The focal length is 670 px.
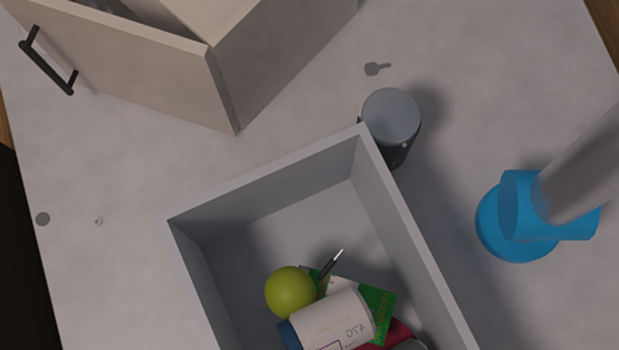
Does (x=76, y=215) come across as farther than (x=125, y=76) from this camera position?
Yes

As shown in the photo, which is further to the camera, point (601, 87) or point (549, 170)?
point (601, 87)

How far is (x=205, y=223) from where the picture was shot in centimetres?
83.6

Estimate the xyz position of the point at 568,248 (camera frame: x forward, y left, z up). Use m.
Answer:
(0.948, -0.367, -0.104)

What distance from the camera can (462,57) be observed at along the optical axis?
1020 millimetres

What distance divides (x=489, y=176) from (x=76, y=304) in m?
0.62

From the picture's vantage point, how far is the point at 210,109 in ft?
2.92

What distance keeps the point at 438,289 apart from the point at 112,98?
0.57 meters

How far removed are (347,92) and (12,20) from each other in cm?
53.3

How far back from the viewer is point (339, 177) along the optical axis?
0.94 meters

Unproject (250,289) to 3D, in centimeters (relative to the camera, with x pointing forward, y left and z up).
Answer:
(93.5, 8.2, -16.0)

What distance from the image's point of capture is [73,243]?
956 millimetres

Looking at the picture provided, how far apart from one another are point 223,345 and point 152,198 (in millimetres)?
306

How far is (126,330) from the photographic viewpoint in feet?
3.04

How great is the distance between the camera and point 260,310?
928 mm

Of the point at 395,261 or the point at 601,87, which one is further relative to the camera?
the point at 601,87

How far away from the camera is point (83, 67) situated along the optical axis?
90.7 cm
